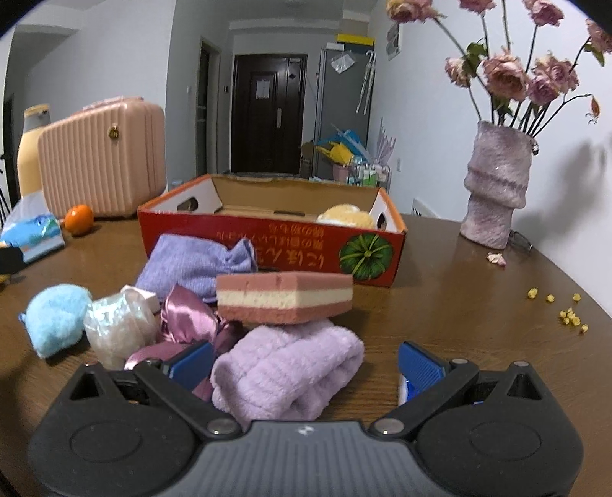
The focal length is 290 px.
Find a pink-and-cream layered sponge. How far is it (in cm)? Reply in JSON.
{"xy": [285, 296], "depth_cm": 17.2}
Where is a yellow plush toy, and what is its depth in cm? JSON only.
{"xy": [348, 216], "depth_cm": 36.1}
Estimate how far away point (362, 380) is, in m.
0.21
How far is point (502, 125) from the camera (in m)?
0.37
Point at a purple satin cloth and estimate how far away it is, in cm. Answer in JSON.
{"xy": [187, 315], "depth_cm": 18.0}
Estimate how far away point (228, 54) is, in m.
3.32
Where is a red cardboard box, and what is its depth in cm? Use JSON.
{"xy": [268, 241], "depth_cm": 31.1}
